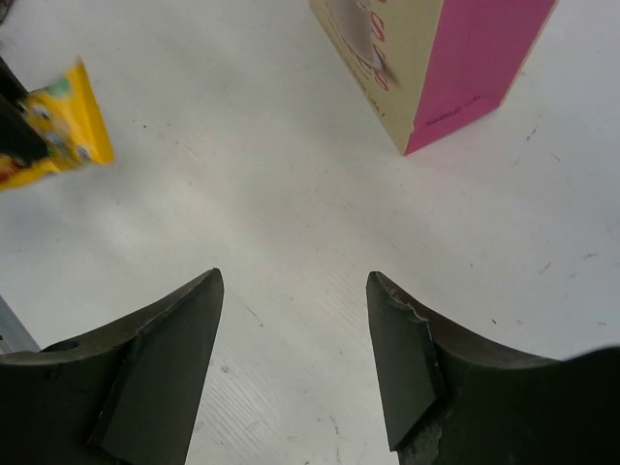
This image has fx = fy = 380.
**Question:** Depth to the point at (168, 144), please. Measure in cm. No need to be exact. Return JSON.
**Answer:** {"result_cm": 38}

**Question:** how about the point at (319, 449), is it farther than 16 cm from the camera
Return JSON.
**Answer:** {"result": true}

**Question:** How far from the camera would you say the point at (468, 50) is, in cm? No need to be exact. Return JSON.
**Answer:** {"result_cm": 25}

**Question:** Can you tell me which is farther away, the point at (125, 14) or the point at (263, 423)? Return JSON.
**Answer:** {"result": "point at (125, 14)"}

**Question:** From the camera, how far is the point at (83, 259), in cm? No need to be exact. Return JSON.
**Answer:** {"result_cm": 35}

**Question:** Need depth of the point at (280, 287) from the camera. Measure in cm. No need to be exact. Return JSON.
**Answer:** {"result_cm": 34}

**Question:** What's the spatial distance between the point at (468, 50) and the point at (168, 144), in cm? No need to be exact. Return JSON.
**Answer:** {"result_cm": 28}

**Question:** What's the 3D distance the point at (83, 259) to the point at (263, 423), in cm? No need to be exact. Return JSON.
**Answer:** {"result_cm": 22}

